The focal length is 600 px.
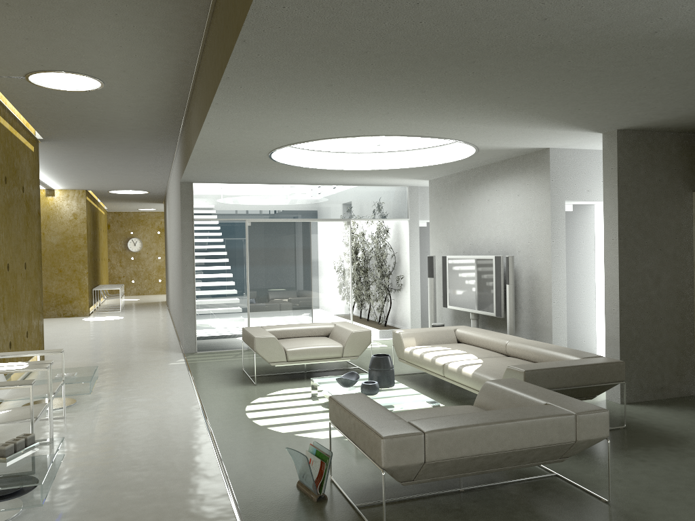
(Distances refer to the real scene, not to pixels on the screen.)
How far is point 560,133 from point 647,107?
1.10 metres

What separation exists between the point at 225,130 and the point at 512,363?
11.6ft

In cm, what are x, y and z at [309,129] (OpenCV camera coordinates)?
(-36, -122, 559)

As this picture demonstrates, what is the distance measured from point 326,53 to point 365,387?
127 inches

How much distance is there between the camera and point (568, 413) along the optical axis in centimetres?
355

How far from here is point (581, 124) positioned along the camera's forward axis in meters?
5.62

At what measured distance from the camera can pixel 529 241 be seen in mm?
7287

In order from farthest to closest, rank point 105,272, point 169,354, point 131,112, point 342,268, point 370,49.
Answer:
point 105,272, point 342,268, point 169,354, point 131,112, point 370,49

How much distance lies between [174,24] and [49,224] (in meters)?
12.5

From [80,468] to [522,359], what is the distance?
415cm

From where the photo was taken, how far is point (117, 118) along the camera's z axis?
7.62 meters

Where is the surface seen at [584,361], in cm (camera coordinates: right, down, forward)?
(201, 86, 512)

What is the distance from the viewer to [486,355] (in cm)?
642

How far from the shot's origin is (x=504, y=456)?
11.3ft

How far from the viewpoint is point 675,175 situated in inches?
241

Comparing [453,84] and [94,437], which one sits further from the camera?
[94,437]

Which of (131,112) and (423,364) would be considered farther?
(131,112)

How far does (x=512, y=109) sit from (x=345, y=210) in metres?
5.54

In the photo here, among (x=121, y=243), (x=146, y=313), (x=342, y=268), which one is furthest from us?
(x=121, y=243)

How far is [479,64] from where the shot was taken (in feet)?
12.3

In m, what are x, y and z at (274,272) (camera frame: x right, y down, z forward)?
(-1.20, 0.20, 9.89)

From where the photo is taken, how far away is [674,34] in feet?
10.7

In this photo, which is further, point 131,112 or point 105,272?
point 105,272
